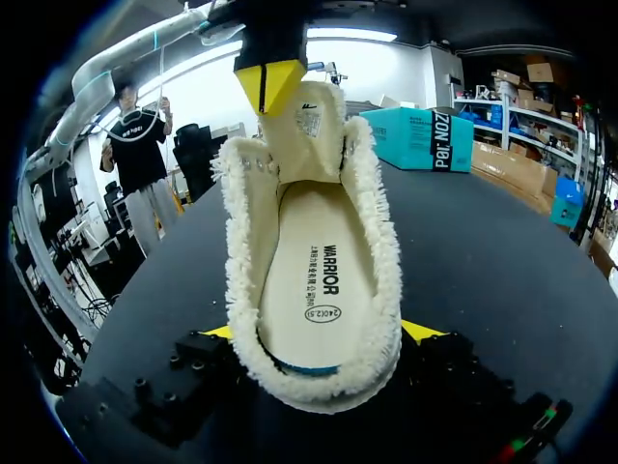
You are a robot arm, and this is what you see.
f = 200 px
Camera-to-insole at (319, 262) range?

~10 cm

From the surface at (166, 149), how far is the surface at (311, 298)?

~372 cm

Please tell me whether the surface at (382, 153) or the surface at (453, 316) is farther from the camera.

the surface at (382, 153)

